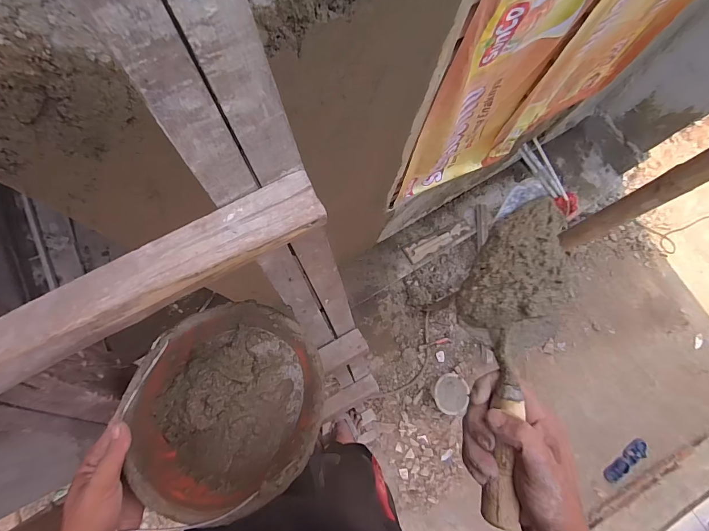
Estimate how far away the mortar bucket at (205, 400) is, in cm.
45.1
